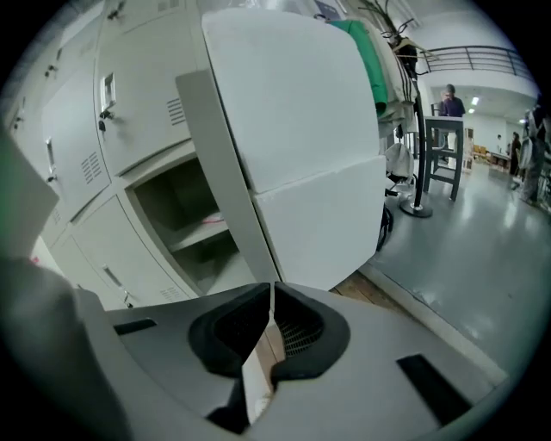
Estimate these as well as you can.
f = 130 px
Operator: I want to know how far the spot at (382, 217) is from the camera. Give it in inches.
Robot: 25.8
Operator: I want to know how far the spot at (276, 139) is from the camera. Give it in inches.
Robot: 10.3
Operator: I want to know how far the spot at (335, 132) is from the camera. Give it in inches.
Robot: 11.7
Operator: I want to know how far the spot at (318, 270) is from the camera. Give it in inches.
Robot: 16.7
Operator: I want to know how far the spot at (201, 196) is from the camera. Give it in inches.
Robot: 23.1
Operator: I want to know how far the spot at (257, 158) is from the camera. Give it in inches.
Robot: 10.4
